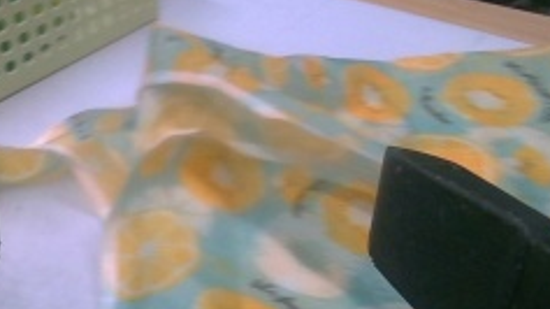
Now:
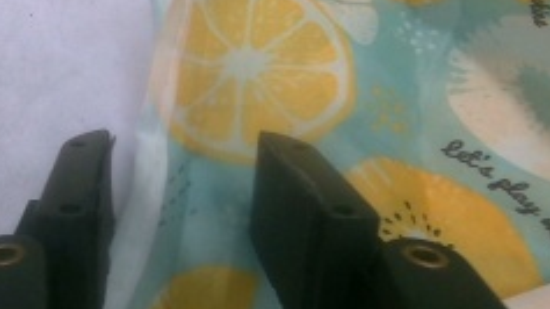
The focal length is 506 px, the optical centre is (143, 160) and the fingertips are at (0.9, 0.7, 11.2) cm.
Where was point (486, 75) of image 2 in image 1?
[272, 244]
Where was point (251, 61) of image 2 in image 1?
[149, 247]
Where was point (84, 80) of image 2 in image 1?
[67, 276]
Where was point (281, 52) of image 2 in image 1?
[162, 238]
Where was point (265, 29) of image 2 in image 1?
[154, 230]
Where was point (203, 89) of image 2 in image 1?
[130, 269]
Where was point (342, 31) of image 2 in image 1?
[194, 229]
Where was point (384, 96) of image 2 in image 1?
[218, 259]
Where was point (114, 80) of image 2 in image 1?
[83, 274]
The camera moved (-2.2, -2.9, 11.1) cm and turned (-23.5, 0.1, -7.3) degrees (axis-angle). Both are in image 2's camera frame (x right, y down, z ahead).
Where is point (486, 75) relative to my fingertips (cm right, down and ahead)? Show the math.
Match in image 1: (272, 244)
Lens distortion: small
Corrected for the turn = (272, 244) rotated by (23.5, -0.1, 7.3) degrees = (274, 50)
Shift in x = 274 - 486 = -212 px
Pixels from centre = 274 - 143 = 131 px
Depth = (focal length × move right - pixels from centre × move ahead) / shift = (506 × (-2.2) - 131 × 11.1) / (-212) = (-1113.2 - 1454.1) / (-212) = -2567.3 / (-212) = 12.1 cm
Right of the camera = (x - centre x) × depth / focal length = (486 - 143) × 12.1 / 506 = 8.2 cm
Down from the camera = (y - centre y) × depth / focal length = (75 - 160) × 12.1 / 506 = -2.0 cm
Offset = (right, down, depth) - fingertips = (8.2, -2.0, 12.1) - (0.9, 0.7, 11.2) = (7.3, -2.7, 0.9) cm
Between the fingers? no
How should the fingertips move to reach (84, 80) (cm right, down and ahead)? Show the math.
Match in image 1: (67, 276)
Lens distortion: small
Corrected for the turn = (67, 276) rotated by (23.5, -0.1, 7.3) degrees = (66, 55)
Shift in y = 55 - 80 = -25 px
Pixels from centre = 55 - 160 = -105 px
Depth = (focal length × move down - pixels from centre × move ahead) / shift = (506 × (-2.9) - (-105) × 11.1) / (-25) = (-1467.4 - (-1165.5)) / (-25) = -301.9 / (-25) = 12.1 cm
Right of the camera = (x - centre x) × depth / focal length = (84 - 143) × 12.1 / 506 = -1.4 cm
Down from the camera = (y - centre y) × depth / focal length = (80 - 160) × 12.1 / 506 = -1.9 cm
Offset = (right, down, depth) - fingertips = (-1.4, -1.9, 12.1) - (0.9, 0.7, 11.2) = (-2.3, -2.6, 0.9) cm
Between the fingers? no
